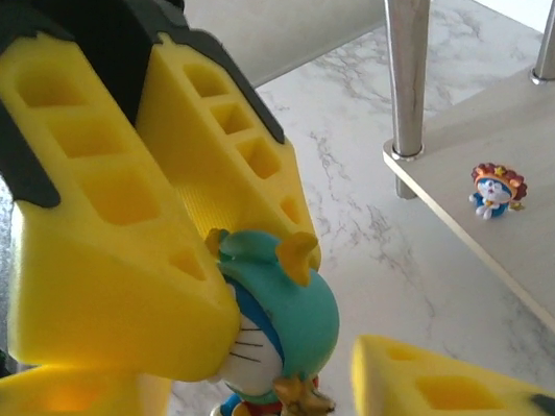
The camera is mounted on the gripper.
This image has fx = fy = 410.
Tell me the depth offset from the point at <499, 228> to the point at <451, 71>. 213mm
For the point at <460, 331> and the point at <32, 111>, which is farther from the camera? the point at <460, 331>
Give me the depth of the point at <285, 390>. 73mm
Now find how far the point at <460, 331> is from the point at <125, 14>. 350mm
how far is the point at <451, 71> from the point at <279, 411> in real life 554mm
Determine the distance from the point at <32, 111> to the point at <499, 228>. 339mm
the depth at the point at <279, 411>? 82mm
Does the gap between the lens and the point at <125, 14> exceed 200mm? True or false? false
